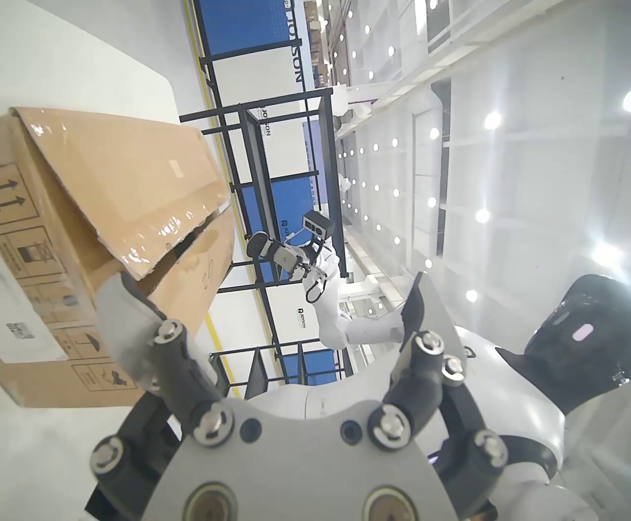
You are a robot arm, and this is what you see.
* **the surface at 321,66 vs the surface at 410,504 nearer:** the surface at 410,504
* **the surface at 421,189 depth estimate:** 533 centimetres
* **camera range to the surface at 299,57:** 258 centimetres
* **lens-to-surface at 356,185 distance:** 731 centimetres
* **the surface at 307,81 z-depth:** 278 centimetres
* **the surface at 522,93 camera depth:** 307 centimetres
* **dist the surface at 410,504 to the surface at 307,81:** 356 centimetres
